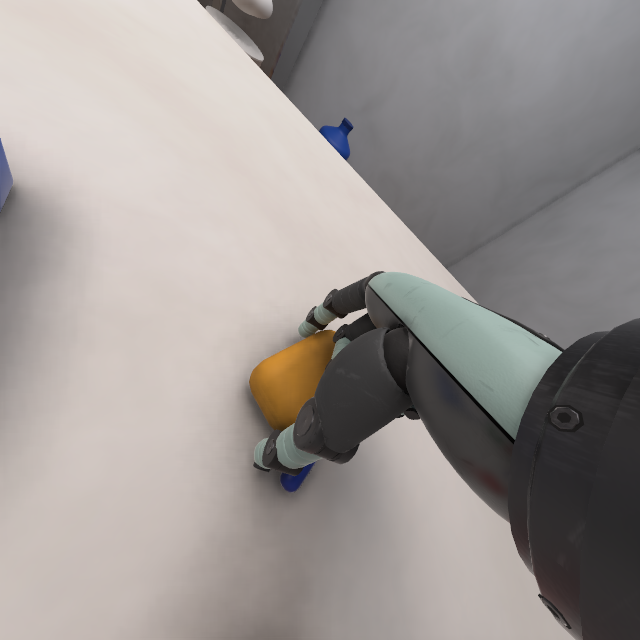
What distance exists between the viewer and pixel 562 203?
83.70 inches

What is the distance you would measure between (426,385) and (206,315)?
153 millimetres

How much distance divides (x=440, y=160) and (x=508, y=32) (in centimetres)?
79.4

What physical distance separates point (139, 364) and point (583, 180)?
330.8cm

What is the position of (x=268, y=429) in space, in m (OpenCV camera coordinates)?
(-0.034, 0.073, 0.159)

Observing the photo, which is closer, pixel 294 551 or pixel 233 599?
pixel 233 599

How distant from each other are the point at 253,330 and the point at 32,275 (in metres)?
0.119

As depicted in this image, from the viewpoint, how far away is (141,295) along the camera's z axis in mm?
149

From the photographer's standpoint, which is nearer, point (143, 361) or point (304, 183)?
point (143, 361)

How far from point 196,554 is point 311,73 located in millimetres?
3019

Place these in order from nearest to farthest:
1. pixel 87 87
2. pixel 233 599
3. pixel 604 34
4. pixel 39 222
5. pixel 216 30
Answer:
1. pixel 233 599
2. pixel 39 222
3. pixel 87 87
4. pixel 216 30
5. pixel 604 34

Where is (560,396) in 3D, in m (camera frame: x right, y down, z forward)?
(0.037, 0.012, 0.037)

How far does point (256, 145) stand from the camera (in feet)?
1.046

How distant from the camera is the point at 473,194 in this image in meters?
2.352

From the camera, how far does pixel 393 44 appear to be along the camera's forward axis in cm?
186.0

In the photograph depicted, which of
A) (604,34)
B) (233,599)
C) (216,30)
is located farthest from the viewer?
(604,34)

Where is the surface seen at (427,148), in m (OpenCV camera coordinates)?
(0.997, -1.590, 2.218)

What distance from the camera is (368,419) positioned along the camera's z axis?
0.079 m

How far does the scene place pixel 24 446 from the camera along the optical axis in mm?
97

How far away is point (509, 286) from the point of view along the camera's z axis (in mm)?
2014

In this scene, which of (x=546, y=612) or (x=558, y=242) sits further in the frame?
(x=558, y=242)

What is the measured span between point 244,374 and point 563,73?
3007mm

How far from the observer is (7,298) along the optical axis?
0.113 m
